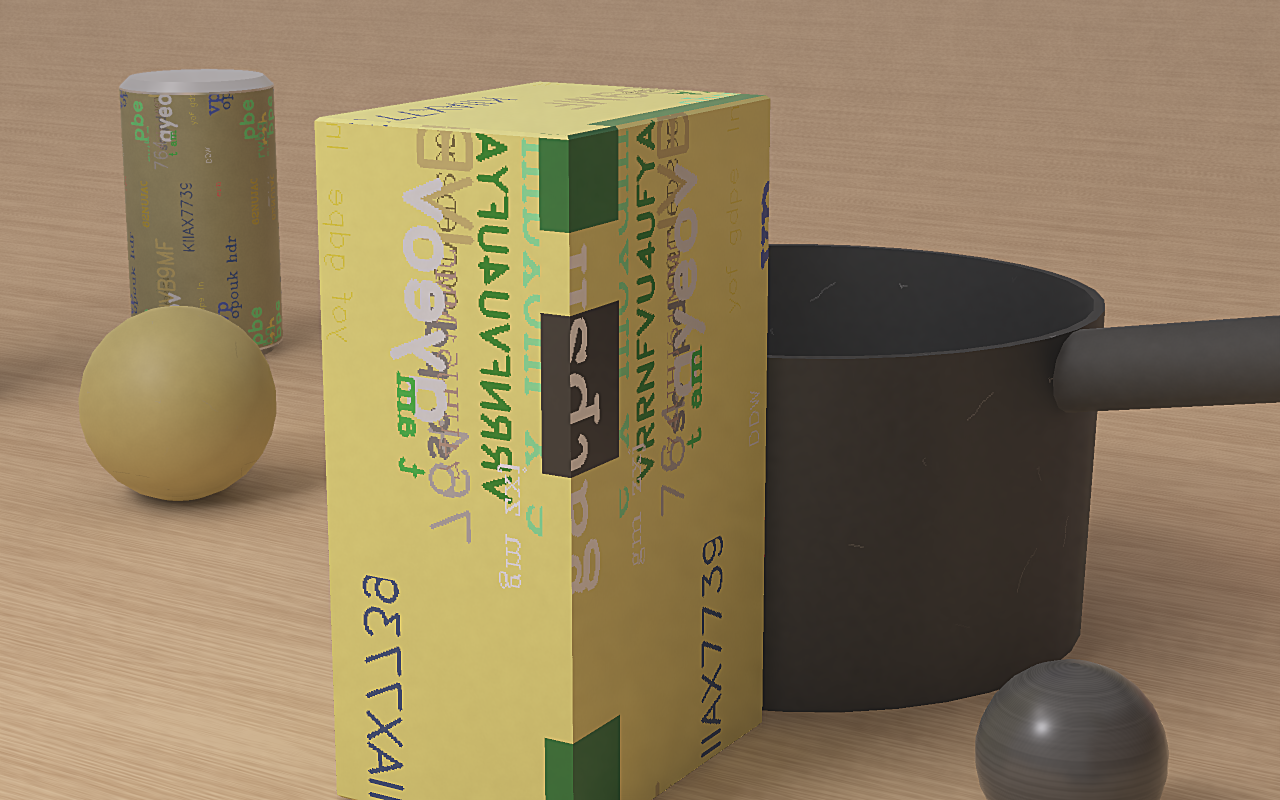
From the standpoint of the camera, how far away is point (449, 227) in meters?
0.495

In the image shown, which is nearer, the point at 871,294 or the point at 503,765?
the point at 503,765

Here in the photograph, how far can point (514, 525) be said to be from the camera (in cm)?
50.2

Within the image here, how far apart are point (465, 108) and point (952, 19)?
2.510 metres

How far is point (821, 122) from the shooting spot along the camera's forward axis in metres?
1.865

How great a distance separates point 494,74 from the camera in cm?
225.3

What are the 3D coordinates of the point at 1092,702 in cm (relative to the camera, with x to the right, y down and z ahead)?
(9.8, 6.6, 49.9)

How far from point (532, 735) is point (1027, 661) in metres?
0.168

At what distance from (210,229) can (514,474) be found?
0.517m

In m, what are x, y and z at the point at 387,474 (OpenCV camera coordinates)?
(-0.057, 0.017, 0.517)

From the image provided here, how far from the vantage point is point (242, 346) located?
2.545 feet

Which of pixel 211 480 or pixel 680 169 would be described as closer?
pixel 680 169

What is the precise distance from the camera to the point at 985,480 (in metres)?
0.595

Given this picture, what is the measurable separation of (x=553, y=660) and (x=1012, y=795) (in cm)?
10.5

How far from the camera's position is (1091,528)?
2.492 feet

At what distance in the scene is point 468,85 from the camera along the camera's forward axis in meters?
2.151

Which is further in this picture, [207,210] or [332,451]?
[207,210]
